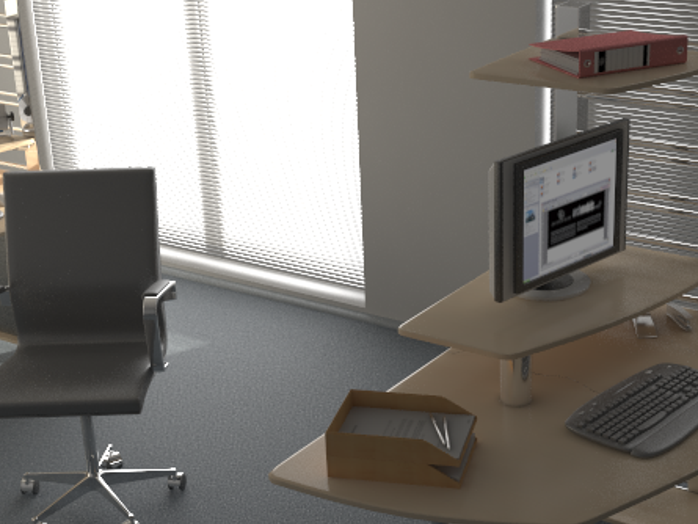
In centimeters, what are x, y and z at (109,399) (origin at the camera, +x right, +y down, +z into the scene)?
(-70, 40, 405)

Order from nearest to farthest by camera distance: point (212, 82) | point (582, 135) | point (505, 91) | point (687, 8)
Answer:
point (582, 135) → point (687, 8) → point (505, 91) → point (212, 82)

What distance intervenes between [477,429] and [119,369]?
52.2 inches

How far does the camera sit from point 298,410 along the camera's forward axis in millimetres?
5113

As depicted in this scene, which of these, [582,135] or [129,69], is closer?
[582,135]

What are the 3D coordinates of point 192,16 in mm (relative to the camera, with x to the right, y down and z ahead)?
(-686, -1072, 6135)

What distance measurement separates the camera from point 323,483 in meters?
3.14

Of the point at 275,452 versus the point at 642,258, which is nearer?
the point at 642,258

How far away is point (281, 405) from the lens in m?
5.15

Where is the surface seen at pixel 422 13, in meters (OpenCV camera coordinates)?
(0.28, -0.93, 5.24)

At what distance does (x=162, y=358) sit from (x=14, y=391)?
1.46 ft

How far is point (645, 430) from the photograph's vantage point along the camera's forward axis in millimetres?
3271

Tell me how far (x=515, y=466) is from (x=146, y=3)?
361 centimetres

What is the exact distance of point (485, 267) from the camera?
5.43 meters

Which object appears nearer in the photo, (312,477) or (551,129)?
(312,477)

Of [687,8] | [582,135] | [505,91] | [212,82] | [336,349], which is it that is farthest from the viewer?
[212,82]

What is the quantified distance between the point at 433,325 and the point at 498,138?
5.90ft

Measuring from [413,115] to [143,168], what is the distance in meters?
1.35

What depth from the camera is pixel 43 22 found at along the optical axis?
21.6ft

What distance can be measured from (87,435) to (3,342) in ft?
5.05

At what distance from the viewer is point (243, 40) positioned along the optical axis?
5.87m

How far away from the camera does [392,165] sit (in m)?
5.54

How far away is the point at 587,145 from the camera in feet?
11.9
